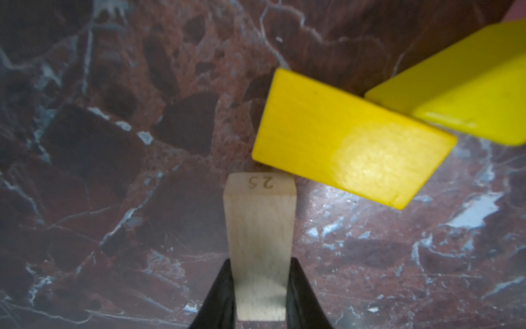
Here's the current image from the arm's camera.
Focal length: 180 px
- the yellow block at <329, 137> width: 2.8 centimeters.
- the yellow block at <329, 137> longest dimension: 5.9 centimeters.
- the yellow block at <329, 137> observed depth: 5.9 centimeters.
